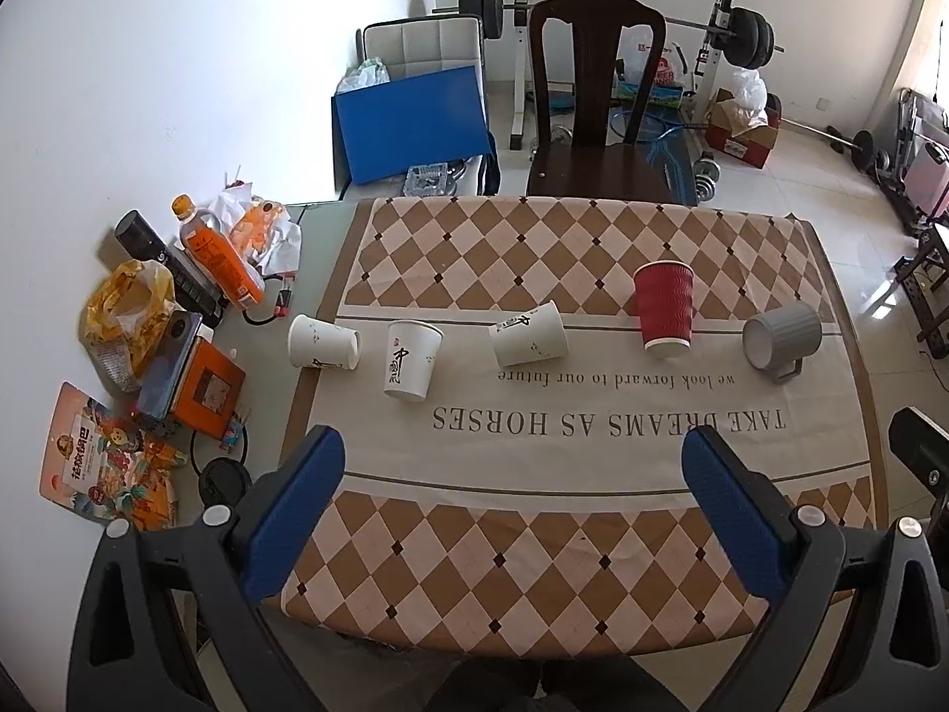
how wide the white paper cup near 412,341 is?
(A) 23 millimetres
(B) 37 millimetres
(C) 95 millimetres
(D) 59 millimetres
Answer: (D) 59 millimetres
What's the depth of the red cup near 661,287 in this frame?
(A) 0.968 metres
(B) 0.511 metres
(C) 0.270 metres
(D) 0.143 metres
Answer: (B) 0.511 metres
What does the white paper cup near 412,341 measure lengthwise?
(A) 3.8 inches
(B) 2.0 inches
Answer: (A) 3.8 inches
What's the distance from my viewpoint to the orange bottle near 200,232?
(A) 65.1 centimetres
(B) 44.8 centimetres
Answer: (B) 44.8 centimetres
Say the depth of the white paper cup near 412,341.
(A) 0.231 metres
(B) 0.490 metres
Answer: (B) 0.490 metres
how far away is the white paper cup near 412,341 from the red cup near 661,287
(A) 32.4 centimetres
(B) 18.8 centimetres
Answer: (A) 32.4 centimetres
